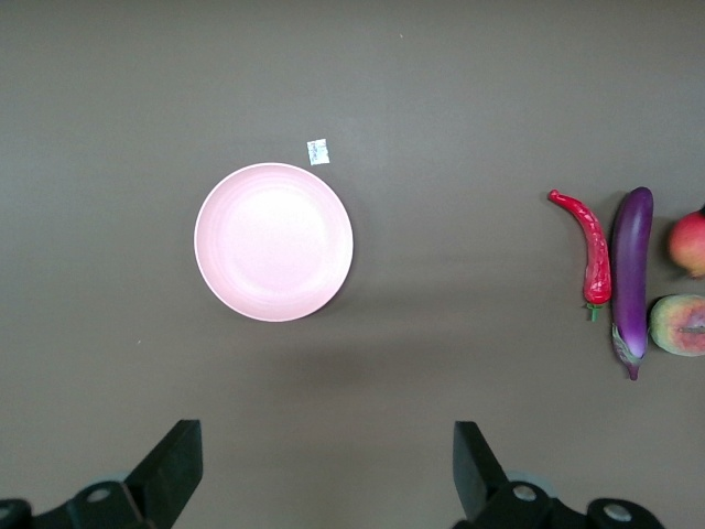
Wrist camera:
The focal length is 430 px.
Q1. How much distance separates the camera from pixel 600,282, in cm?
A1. 53.1 cm

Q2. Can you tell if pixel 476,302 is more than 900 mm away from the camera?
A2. no

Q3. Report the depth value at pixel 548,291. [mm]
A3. 561 mm

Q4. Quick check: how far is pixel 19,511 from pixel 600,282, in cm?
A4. 58.1 cm

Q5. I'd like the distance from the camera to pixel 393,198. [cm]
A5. 54.6 cm

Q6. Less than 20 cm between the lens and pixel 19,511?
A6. yes

